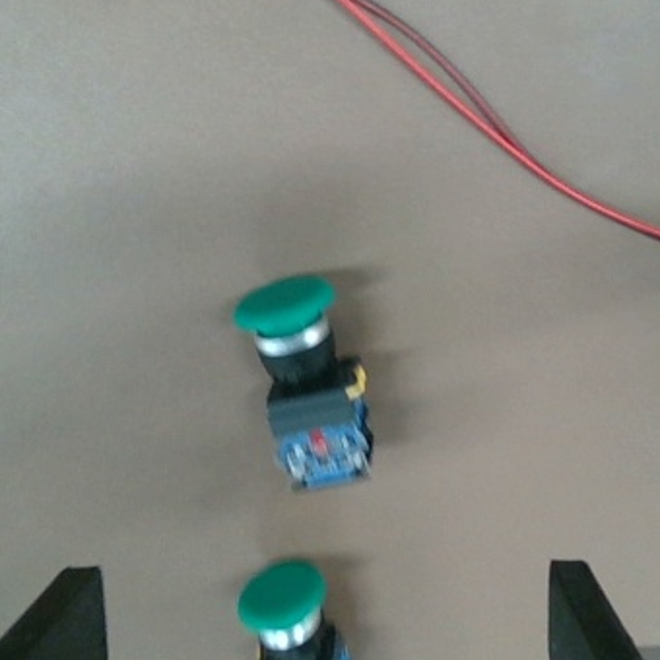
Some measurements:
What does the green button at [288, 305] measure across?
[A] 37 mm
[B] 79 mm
[A]
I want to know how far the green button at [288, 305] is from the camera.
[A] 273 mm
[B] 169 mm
[A]
